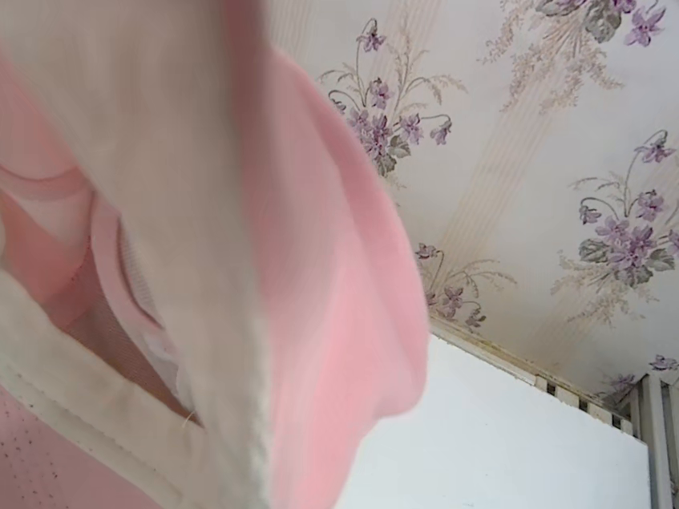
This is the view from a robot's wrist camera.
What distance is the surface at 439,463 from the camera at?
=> about 409 mm
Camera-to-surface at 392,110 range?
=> about 489 mm
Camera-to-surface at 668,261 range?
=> about 480 mm
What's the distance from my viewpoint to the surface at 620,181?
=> about 459 mm
